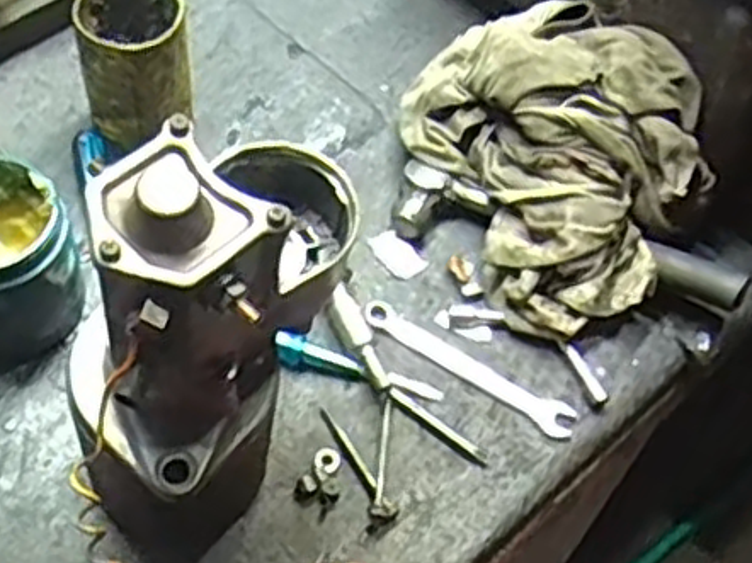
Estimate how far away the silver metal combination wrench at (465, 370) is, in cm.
67.0
